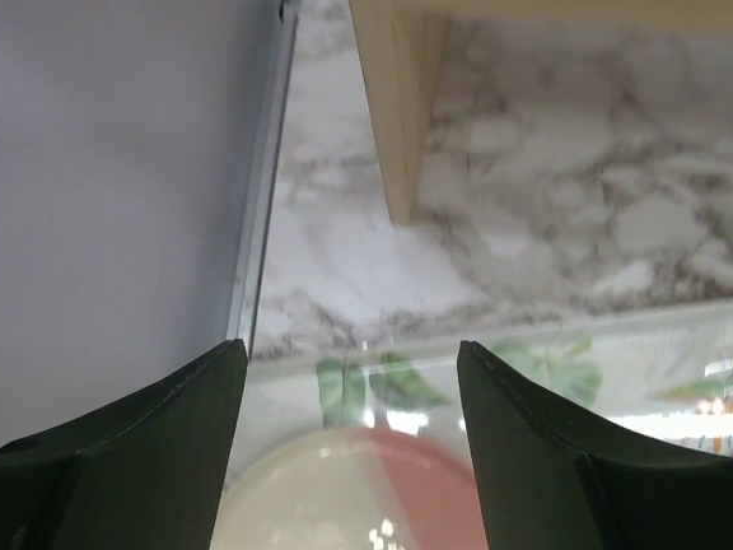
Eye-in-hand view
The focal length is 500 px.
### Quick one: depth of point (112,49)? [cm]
Point (112,49) sits about 23.7 cm away.

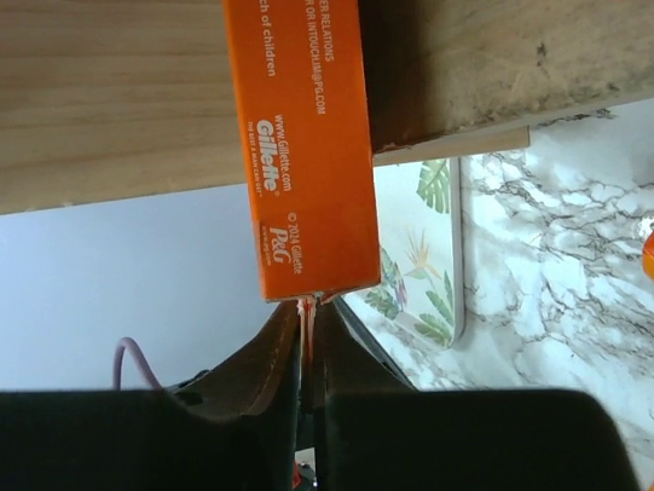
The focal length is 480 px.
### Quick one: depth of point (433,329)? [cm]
Point (433,329) sits about 53.9 cm away.

